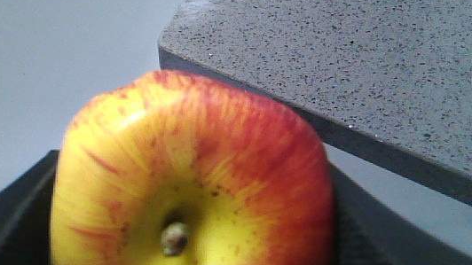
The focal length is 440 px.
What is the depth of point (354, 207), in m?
0.09
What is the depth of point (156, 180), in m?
0.09
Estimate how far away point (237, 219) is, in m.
0.09
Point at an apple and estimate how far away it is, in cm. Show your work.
Pixel: (192, 185)
Opposite edges: (55, 185), (331, 185)
Size in pixels = 331 - 55 = 276 px
Actual size ≈ 5.9 cm
Depth = focal length * actual size / size in pixels = 440 * 5.9 / 276 = 9.4 cm
